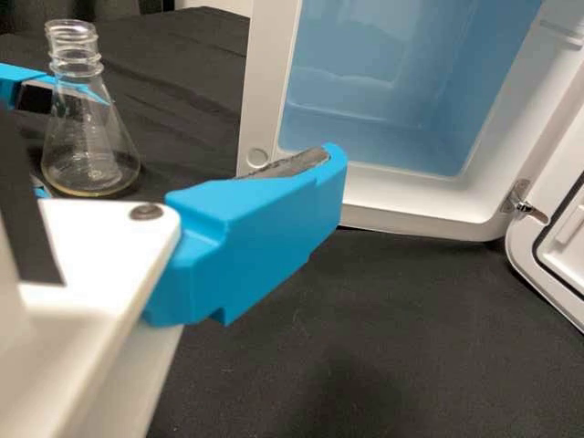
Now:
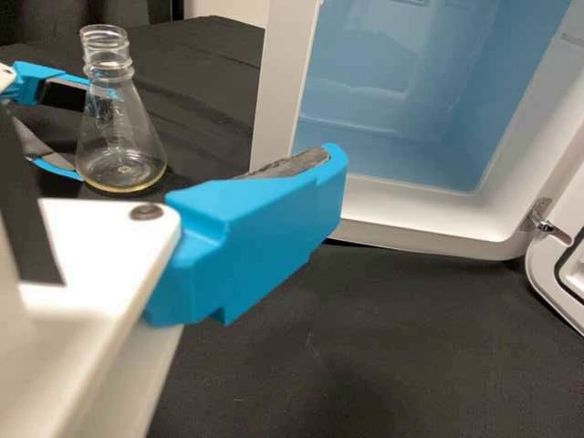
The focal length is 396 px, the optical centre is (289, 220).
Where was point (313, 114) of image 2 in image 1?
[299, 102]
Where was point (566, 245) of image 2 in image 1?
[543, 225]
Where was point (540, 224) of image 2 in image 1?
[519, 204]
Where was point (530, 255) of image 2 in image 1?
[510, 236]
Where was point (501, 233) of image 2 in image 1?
[482, 214]
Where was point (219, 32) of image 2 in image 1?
[207, 21]
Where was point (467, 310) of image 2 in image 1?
[450, 290]
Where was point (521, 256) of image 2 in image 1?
[501, 237]
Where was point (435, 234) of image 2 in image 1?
[420, 217]
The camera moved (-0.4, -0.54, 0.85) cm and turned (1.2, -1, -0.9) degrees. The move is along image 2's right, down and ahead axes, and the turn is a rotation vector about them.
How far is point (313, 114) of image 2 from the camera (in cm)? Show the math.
In image 1: (299, 102)
Lens distortion: small
With the camera's turn undone = (299, 102) rotated by (-1.2, 1, 0.9) degrees = (308, 111)
Parallax in x = 308 - 313 = -5 px, too small to triangulate
Depth ~ 49.8 cm
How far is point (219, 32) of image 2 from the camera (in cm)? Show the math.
In image 1: (207, 21)
Lens distortion: small
With the camera's turn undone = (207, 21) rotated by (-1.2, 1, 0.9) degrees = (218, 31)
Parallax in x = 218 - 219 = -1 px, too small to triangulate
Depth ~ 88.5 cm
